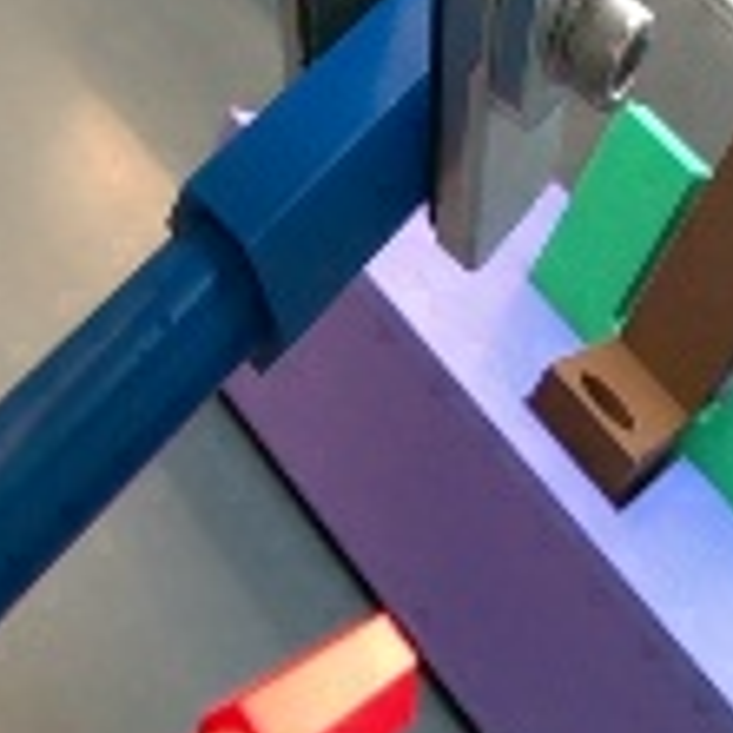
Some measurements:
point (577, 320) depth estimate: 345 millimetres
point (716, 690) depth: 234 millimetres
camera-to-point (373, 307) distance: 271 millimetres
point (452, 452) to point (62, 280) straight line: 117 millimetres
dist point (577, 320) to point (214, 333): 238 millimetres
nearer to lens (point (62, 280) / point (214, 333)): point (214, 333)
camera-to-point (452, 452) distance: 262 millimetres
